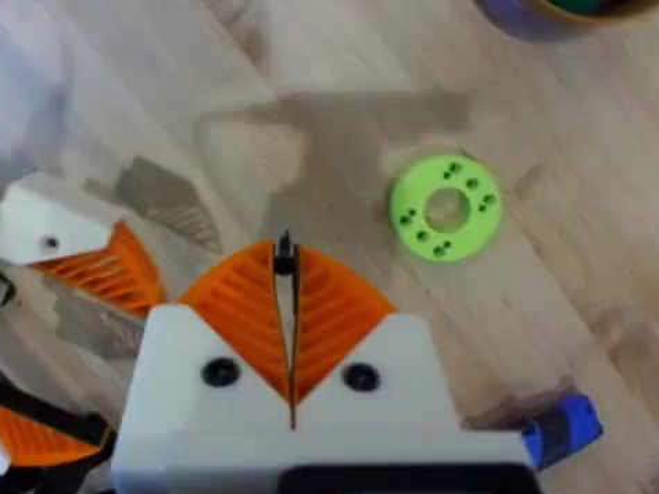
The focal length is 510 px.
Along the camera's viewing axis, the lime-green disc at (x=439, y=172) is 40.2 centimetres out.
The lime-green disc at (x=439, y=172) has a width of 8.9 centimetres.
